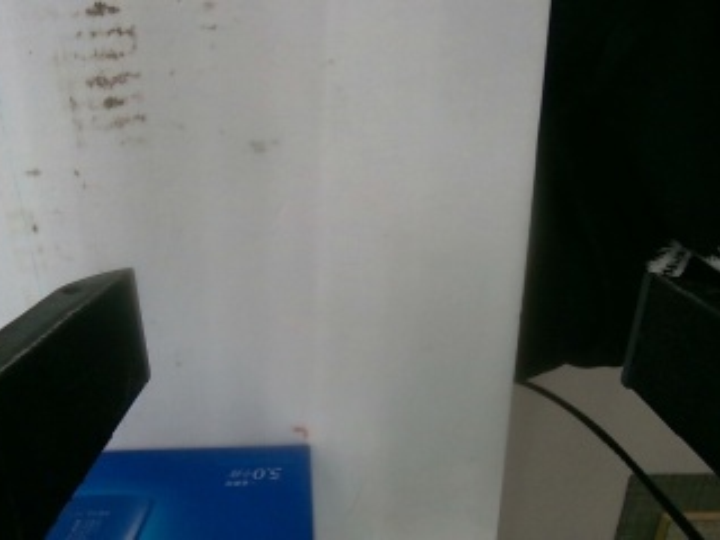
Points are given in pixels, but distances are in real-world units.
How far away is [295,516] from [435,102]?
0.24 m

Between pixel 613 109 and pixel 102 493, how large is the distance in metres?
0.43

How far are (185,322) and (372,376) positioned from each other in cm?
12.3

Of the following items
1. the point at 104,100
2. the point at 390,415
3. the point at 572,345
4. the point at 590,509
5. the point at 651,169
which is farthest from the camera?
the point at 590,509

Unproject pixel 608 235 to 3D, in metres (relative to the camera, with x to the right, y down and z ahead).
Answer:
(0.190, -0.027, 0.384)

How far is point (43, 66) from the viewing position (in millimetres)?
245

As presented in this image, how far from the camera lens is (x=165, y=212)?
0.27 m

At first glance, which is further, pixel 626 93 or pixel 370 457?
pixel 626 93

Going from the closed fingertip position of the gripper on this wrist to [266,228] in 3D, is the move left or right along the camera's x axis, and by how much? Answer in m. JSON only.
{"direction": "left", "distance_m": 0.059}

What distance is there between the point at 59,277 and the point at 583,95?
0.39 metres

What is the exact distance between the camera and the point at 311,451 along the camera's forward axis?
12.95 inches

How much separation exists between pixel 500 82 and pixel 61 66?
0.24 meters

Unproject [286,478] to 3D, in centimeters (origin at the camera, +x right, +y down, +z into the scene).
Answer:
(-4.4, 12.5, 28.9)

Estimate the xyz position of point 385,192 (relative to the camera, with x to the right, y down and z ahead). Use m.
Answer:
(0.015, -0.045, 0.286)

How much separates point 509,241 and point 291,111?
5.95 inches

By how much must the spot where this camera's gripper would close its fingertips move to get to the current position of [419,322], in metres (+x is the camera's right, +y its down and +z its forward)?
(0.033, 0.031, 0.200)

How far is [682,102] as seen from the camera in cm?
34.3

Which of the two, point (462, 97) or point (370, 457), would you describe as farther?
point (370, 457)

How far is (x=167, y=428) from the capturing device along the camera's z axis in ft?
1.03

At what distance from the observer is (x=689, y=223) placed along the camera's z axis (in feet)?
1.16

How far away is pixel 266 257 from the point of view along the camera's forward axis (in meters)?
0.29

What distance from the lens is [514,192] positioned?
295mm

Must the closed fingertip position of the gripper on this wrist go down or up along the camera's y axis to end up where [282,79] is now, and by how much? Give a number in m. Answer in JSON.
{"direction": "up", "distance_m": 0.105}

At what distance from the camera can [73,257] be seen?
0.901ft

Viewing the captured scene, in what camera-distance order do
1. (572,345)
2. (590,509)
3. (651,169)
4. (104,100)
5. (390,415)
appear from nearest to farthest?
(104,100) → (390,415) → (651,169) → (572,345) → (590,509)

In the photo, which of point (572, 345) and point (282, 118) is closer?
point (282, 118)

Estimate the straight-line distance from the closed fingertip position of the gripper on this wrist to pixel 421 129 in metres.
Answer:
0.19
